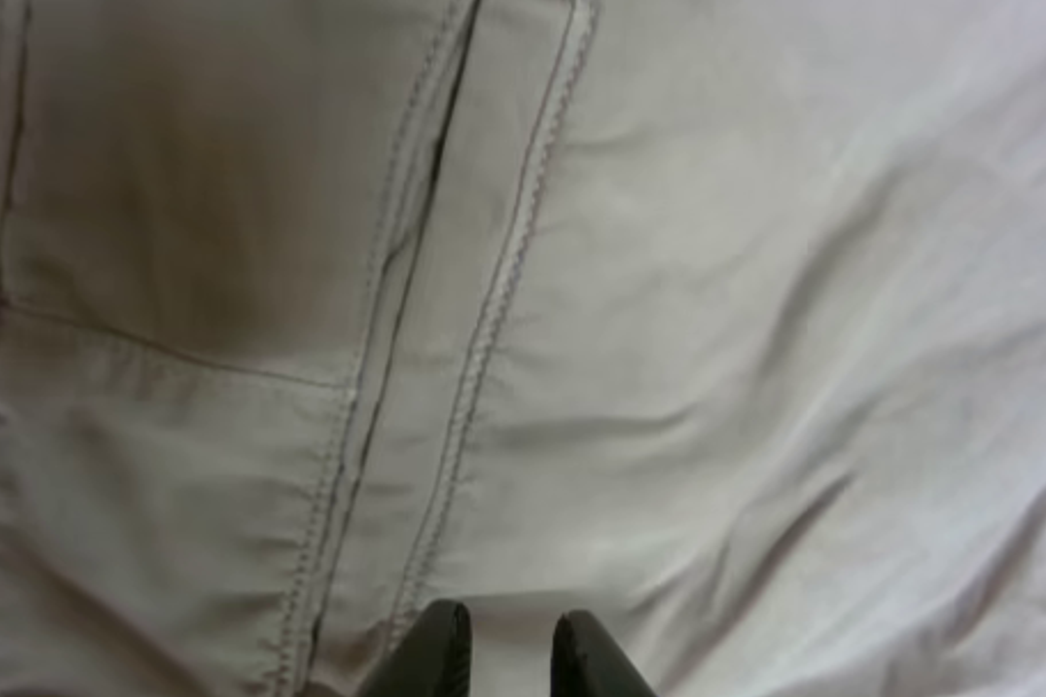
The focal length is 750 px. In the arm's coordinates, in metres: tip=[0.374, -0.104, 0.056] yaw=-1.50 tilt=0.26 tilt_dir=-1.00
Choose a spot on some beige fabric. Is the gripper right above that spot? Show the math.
Beige fabric: pixel (654, 292)
Where the gripper would land: (454, 473)
Error right in the picture ≈ 0.038 m
Error up in the picture ≈ 0.032 m
Picture right, in the arm's axes = (cos(yaw), sin(yaw)) = (cos(-1.50), sin(-1.50)) = (0.071, -0.997)
Picture up, in the arm's axes = (-sin(yaw), cos(yaw)) = (0.997, 0.071)
Move = error right × picture right + error up × picture up = 0.038 × (0.071, -0.997) + 0.032 × (0.997, 0.071) = (0.035, -0.036) m
New position = tip + move = (0.374, -0.104) + (0.035, -0.036) = (0.409, -0.140) m
Distance to move = √(0.035² + (-0.036)²) = 0.050 m
Lined up (within 0.02 m)? 0.050 ≥ 0.02, so no
